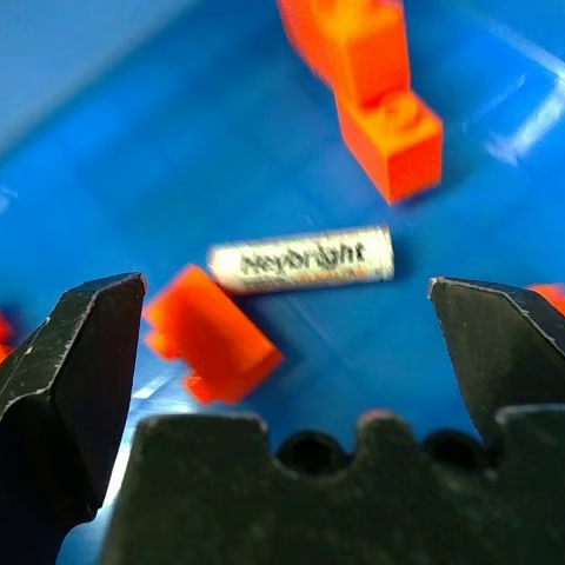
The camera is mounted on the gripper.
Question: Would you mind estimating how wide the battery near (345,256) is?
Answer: Approximately 1.3 centimeters.

